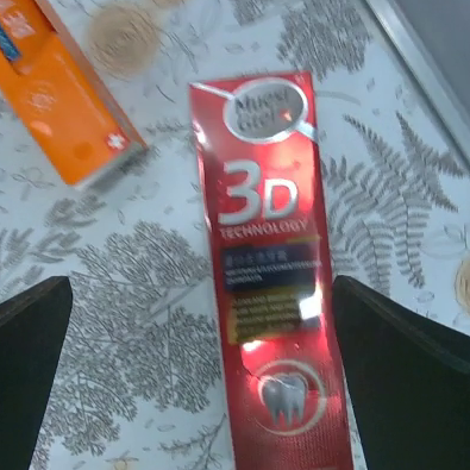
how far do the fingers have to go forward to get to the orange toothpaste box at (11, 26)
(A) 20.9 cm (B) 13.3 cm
B
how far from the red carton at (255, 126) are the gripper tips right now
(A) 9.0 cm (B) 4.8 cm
A
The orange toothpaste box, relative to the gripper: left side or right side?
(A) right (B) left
B
